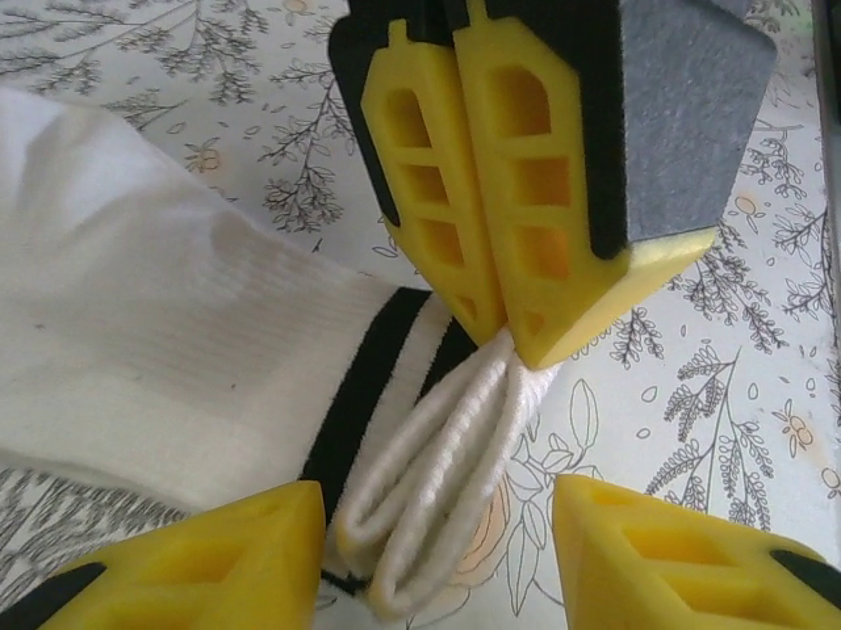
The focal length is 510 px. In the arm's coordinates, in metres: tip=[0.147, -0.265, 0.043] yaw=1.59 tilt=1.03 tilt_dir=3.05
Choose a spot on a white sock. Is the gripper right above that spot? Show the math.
White sock: pixel (197, 361)
Where the gripper would land: (434, 503)
Offset right in the picture: about -0.055 m
Offset up in the picture: about 0.038 m
Picture right, in the arm's axes = (cos(yaw), sin(yaw)) = (cos(1.59), sin(1.59)) = (-0.019, 1.000)
Picture up, in the arm's axes = (-sin(yaw), cos(yaw)) = (-1.000, -0.019)
Move = offset right * picture right + offset up * picture up = -0.055 * (-0.019, 1.000) + 0.038 * (-1.000, -0.019) = (-0.037, -0.056) m
Target = tip + move = (0.147, -0.265) + (-0.037, -0.056) = (0.110, -0.321) m
Length of the move = sqrt((-0.037)^2 + (-0.056)^2) = 0.067 m
Lined up (within 0.02 m)? 0.067 >= 0.02, so no
